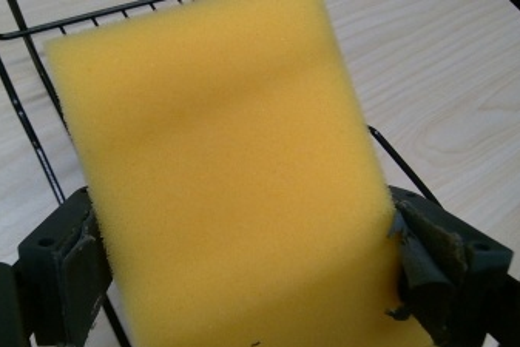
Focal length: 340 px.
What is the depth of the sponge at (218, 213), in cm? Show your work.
True span ≈ 6.7 cm
Edges: (107, 247), (376, 166)
Apparent span = √((376 - 107)² + (247 - 166)²) = 281 px
Depth = focal length · true span / apparent span = 340 · 6.7 / 281 = 8.1 cm
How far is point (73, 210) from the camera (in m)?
0.080
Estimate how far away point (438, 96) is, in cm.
25.9
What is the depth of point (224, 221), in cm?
7.6
